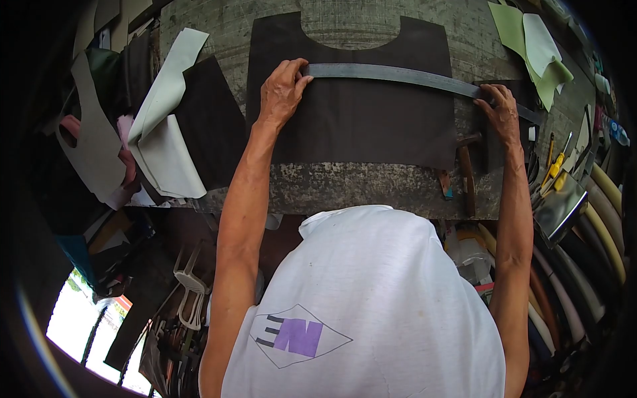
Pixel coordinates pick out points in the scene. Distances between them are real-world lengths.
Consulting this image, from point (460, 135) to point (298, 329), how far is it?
475 mm

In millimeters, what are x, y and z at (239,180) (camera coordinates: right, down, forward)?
(-126, -31, 308)

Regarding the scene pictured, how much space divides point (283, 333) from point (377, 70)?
435 mm

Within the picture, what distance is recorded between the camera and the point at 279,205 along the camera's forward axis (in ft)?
1.73

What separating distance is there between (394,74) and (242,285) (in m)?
0.43

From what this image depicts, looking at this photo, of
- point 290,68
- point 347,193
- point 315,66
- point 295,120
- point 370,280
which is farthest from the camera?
point 347,193

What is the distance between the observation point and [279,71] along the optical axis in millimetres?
294

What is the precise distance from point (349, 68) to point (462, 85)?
234 millimetres

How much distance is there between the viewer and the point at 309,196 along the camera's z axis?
503 millimetres

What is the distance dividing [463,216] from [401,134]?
305 millimetres

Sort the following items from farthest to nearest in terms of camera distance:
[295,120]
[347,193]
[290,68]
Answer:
[347,193] → [295,120] → [290,68]

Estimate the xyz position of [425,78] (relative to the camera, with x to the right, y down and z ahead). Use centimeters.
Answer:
(20.2, -23.5, 30.4)

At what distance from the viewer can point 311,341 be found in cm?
17.2

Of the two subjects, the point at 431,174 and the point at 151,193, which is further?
the point at 151,193

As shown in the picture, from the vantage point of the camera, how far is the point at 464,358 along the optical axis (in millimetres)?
123

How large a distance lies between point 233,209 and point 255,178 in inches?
2.36

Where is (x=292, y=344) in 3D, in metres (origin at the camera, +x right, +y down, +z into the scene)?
(-0.028, 0.150, 0.172)

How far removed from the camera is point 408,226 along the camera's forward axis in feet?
1.01

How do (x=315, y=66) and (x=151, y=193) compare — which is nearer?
(x=315, y=66)

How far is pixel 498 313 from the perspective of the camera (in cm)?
17.8

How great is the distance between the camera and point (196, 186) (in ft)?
1.60

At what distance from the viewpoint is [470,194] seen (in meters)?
0.41
